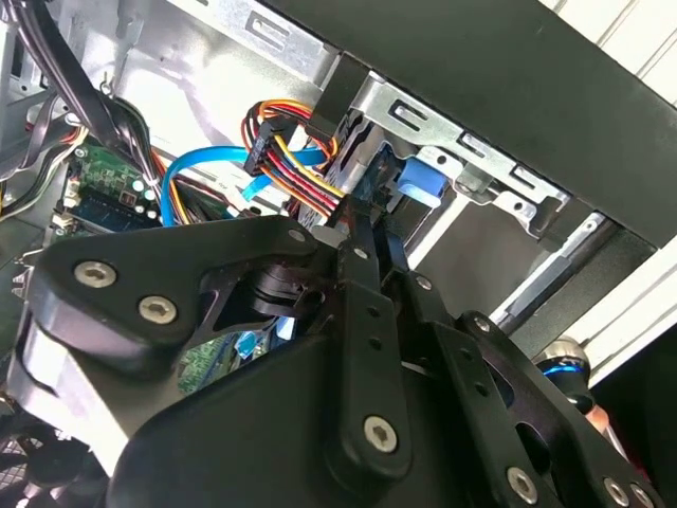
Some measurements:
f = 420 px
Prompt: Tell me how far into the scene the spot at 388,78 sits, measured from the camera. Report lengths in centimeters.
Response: around 12.0 cm

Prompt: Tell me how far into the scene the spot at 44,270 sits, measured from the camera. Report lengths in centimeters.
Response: around 6.5 cm

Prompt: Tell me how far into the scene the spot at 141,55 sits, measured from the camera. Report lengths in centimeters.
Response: around 27.3 cm

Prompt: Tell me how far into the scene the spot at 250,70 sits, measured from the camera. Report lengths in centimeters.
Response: around 27.9 cm

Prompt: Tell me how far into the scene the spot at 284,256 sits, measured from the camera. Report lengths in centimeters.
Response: around 10.4 cm

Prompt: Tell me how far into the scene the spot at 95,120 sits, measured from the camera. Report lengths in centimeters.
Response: around 17.9 cm

